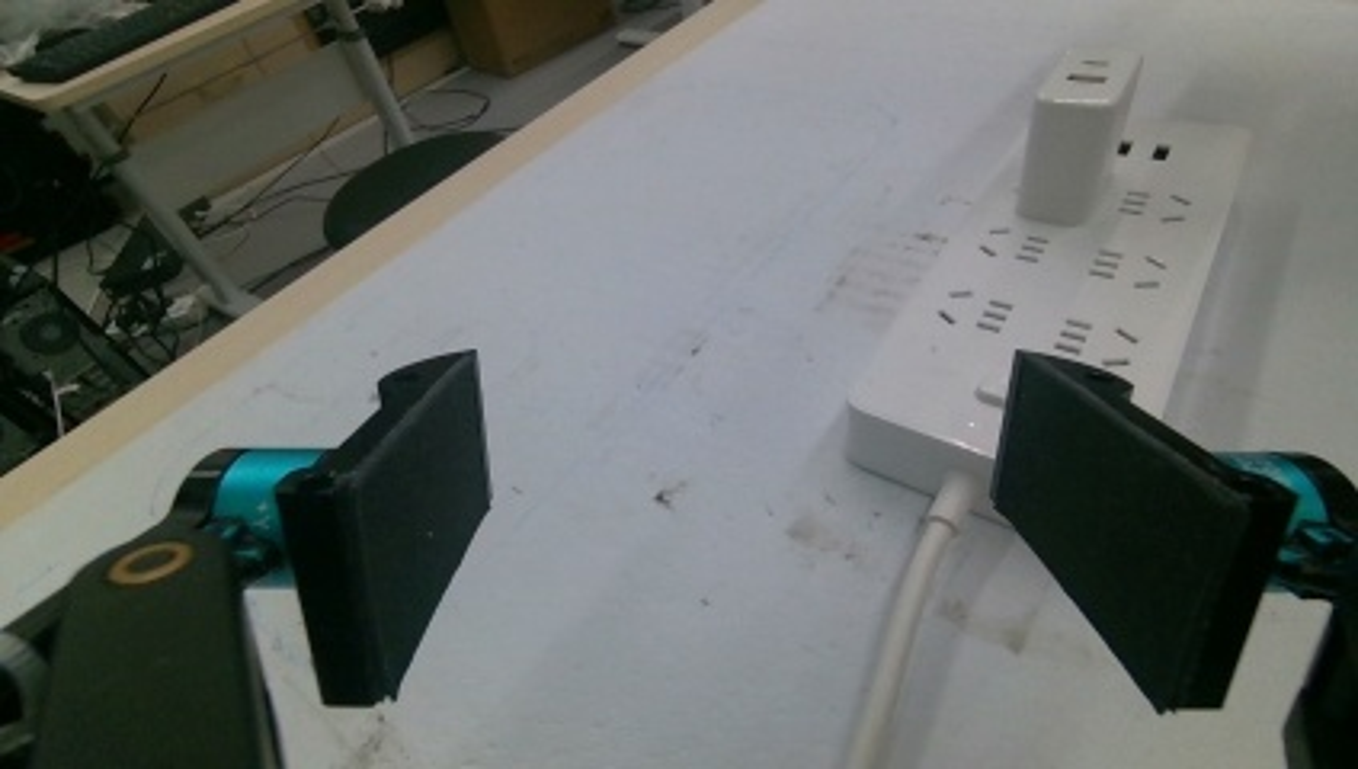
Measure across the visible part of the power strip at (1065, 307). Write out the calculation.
Real size ≈ 9.4 cm
Edge pixels: (951, 237), (1175, 375)
Apparent size = √((1175 - 951)² + (375 - 237)²) = 263 px
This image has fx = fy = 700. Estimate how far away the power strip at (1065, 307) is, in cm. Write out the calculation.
Distance from the camera = focal length · real size / apparent size = 700 · 9.4 / 263 = 25.0 cm
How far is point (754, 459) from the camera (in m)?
0.255
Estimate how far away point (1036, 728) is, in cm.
17.8
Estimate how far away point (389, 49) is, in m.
2.355
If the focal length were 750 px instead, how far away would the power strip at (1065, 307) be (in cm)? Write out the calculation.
Distance from the camera = focal length · real size / apparent size = 750 · 9.4 / 263 = 26.8 cm
